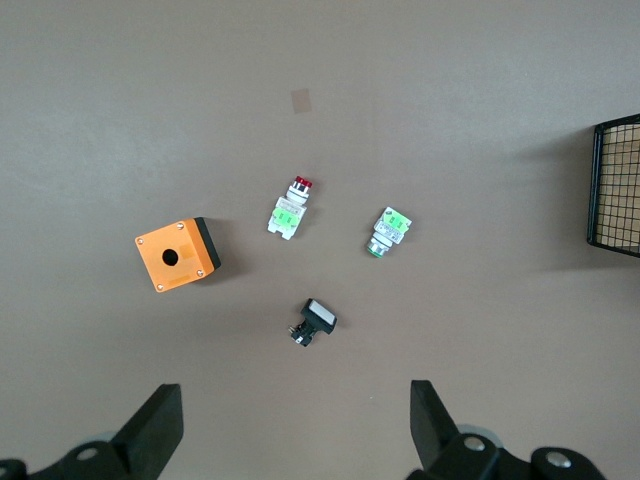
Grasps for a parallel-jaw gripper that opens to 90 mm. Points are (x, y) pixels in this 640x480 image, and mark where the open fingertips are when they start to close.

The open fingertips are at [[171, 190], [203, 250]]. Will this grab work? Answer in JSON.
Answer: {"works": false, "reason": "finger_hits_object"}

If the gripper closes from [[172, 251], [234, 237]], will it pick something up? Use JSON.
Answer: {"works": false, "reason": "finger_hits_object"}

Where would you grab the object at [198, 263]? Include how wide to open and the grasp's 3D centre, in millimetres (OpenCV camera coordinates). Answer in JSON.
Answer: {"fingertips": [[167, 222], [193, 283]], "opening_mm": 89, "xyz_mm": [-194, 12, 525]}

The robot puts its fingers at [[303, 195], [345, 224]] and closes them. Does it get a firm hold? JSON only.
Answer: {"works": false, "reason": "finger_hits_object"}

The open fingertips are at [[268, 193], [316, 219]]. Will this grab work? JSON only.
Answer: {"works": true}

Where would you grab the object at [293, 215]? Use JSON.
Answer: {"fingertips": [[273, 197], [311, 215]]}

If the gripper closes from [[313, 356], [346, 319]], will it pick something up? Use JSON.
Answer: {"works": false, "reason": "slips"}

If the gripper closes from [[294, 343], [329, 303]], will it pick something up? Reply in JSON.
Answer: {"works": true}

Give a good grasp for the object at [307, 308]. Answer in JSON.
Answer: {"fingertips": [[293, 298], [337, 336]]}

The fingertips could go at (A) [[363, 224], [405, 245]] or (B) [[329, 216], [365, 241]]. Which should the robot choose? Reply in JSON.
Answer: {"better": "A", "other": "finger_hits_object"}

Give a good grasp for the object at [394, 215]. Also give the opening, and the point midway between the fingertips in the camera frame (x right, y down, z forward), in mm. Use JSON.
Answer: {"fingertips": [[367, 220], [403, 244]], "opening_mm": 60, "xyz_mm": [85, -16, 531]}

